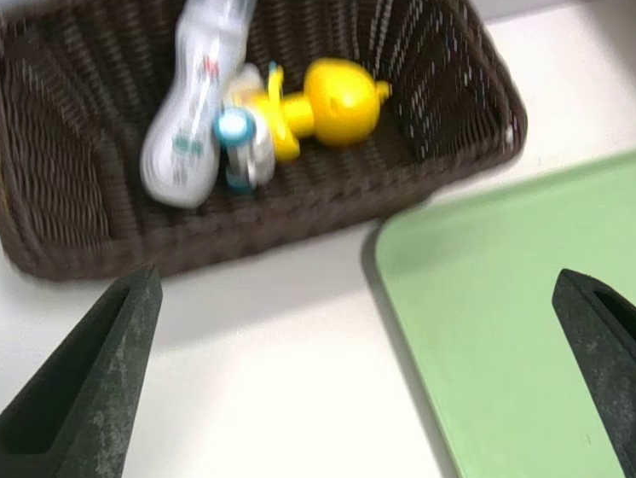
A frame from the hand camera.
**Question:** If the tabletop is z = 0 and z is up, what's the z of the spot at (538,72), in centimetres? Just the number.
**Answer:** 0.0

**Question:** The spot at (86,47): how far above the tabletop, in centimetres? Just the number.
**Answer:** 8.2

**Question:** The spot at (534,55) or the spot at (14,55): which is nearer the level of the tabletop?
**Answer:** spot at (534,55)

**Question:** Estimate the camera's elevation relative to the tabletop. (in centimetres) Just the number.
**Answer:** 34.9

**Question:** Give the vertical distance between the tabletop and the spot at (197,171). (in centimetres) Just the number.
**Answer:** 5.9

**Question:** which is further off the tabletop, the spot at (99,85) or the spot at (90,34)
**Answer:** spot at (90,34)

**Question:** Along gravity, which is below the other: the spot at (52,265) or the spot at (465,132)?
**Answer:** spot at (465,132)

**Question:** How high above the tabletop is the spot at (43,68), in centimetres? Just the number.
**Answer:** 7.9

